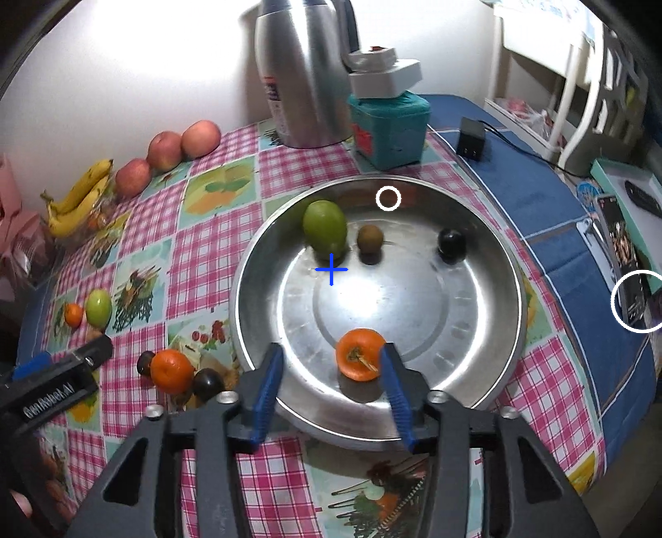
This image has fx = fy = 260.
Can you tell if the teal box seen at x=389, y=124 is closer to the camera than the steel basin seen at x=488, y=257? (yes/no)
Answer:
no
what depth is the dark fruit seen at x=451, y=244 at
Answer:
20.5cm
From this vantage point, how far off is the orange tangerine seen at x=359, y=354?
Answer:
15.8cm
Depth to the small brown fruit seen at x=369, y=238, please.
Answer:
21.4cm
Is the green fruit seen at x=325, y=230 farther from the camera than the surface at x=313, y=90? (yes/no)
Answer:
no
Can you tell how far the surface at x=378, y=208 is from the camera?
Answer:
24.2cm
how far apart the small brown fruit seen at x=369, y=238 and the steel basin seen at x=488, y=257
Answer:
10.9cm
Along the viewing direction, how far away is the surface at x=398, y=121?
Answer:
21.9cm
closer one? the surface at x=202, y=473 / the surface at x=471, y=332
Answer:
the surface at x=202, y=473
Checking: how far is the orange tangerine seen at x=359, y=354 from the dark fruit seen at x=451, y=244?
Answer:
12.8cm
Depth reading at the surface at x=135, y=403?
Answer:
18.3cm
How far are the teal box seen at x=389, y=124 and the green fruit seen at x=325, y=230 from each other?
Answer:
13.9cm
